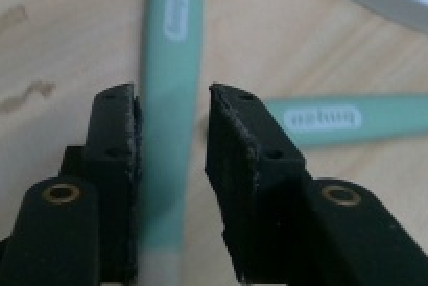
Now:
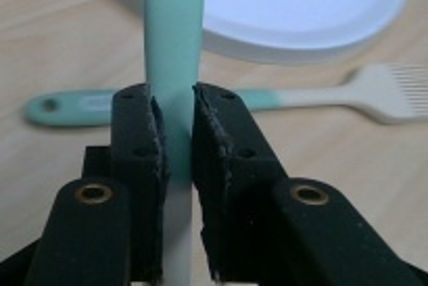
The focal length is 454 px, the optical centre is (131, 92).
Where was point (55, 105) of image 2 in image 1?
hidden
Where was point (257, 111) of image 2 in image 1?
out of view
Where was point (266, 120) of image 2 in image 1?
out of view
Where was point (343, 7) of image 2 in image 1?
out of view
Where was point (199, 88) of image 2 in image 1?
on the gripper
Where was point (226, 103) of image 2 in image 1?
on the gripper
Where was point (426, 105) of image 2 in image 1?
out of view
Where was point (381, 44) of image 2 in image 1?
out of view
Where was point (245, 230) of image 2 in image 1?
on the gripper
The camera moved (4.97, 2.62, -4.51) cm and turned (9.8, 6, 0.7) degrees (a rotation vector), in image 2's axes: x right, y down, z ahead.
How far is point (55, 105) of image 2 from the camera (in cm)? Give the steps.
In image 1: hidden, so can't triangulate
Estimated depth ~ 17.6 cm
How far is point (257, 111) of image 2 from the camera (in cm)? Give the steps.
In image 1: out of view, so can't triangulate
Estimated depth ~ 20.0 cm
